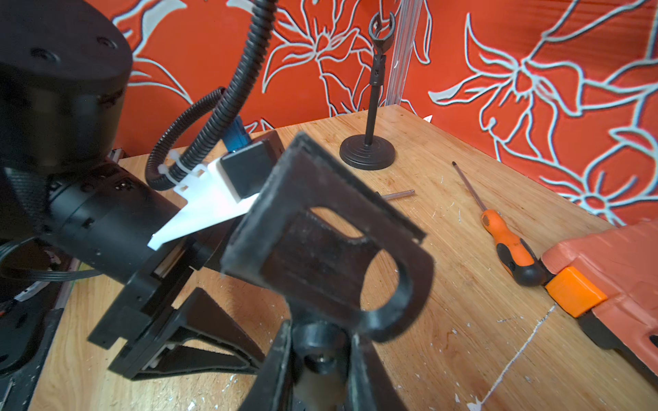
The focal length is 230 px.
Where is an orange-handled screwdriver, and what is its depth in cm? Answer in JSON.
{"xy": [517, 257], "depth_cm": 27.0}
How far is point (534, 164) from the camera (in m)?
0.449
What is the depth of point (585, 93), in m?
0.365
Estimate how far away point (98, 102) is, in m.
0.101
